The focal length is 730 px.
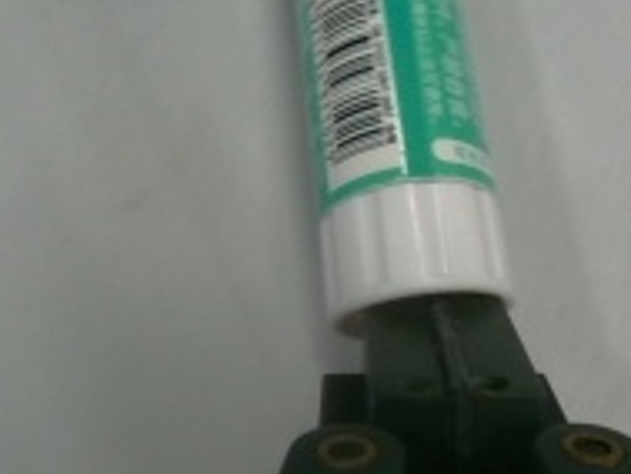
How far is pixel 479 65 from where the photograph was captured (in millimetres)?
128

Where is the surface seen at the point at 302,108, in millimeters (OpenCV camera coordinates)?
(-2, -22, 130)

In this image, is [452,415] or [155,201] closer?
[452,415]

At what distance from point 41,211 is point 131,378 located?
3.5 centimetres

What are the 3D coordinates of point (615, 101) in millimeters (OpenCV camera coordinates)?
(51, -23, 122)

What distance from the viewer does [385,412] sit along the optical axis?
0.074m

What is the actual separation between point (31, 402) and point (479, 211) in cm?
8.0

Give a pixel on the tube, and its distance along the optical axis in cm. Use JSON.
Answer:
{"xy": [388, 78], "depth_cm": 11.1}

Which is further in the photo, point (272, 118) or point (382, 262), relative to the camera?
point (272, 118)

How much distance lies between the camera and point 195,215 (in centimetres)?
12.7

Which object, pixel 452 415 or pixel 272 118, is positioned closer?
pixel 452 415

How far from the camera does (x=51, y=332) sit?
0.125 metres

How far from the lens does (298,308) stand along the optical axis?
0.393 ft

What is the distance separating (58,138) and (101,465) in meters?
0.059

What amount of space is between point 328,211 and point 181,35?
0.051 meters

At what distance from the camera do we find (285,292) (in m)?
0.121

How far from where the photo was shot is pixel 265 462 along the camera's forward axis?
113mm

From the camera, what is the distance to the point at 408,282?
8.6 cm
